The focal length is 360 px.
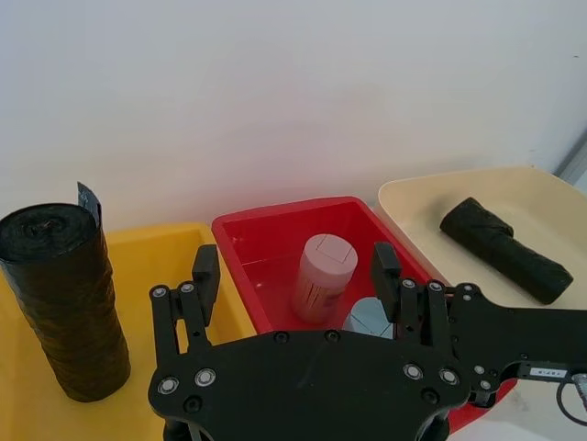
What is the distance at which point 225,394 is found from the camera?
100 millimetres

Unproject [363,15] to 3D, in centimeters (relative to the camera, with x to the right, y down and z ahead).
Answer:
(6.6, -19.1, 34.3)

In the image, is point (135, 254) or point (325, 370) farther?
point (135, 254)

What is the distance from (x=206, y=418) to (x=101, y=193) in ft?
0.947

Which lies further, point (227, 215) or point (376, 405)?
point (227, 215)

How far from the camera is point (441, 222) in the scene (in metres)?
0.508

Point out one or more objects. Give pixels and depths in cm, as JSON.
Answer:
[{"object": "garbage bag", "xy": [64, 299], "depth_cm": 18.9}]

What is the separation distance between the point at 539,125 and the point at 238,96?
0.545 metres

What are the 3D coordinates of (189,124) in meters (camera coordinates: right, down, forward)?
(-0.096, -0.082, 0.328)

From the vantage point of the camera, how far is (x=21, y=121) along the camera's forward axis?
0.866 feet

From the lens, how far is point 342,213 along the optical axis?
418 millimetres

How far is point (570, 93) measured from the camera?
585 millimetres

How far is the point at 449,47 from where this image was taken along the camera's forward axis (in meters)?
0.417

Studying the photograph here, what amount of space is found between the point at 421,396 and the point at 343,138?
1.183ft

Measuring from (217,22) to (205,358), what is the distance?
266 mm

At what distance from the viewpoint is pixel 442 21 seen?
15.39 inches

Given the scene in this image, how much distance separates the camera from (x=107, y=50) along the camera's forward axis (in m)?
0.262

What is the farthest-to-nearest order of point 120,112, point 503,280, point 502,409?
point 503,280
point 502,409
point 120,112
